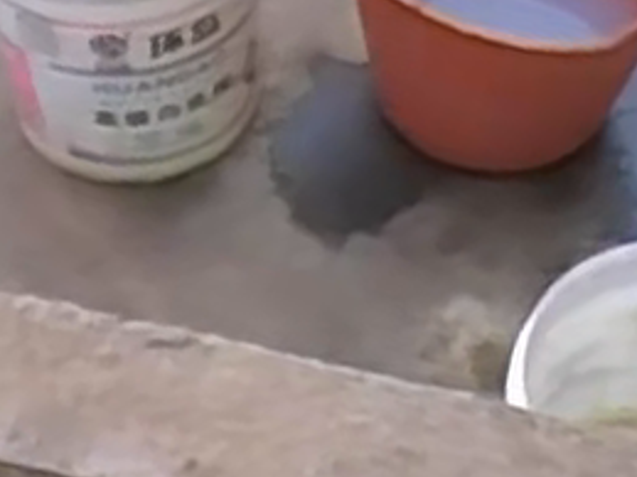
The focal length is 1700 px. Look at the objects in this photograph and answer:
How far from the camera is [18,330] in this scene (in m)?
0.721

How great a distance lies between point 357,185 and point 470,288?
0.565ft

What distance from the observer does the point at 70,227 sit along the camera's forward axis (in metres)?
1.668

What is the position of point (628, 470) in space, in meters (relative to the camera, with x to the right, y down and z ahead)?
(0.119, 0.089, 0.673)

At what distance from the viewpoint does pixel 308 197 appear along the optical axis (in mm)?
1703

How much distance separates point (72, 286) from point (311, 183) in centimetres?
26.5

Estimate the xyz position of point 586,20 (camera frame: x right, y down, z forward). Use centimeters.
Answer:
(25.5, -20.8, 162.9)

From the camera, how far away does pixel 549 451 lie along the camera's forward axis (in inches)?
26.99

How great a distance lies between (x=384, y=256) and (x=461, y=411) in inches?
37.67

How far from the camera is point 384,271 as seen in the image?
1.644 meters

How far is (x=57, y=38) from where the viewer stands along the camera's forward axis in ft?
5.060

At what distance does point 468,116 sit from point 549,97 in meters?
0.076

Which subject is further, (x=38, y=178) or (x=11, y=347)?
(x=38, y=178)

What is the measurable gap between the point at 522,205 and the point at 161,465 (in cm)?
107.9

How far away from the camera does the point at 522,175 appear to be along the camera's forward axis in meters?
1.761

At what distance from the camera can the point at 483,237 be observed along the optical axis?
166.3 centimetres

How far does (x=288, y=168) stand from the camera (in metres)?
1.725

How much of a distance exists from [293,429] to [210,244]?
38.56 inches

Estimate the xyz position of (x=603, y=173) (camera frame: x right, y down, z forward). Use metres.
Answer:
(0.287, -0.067, 1.740)
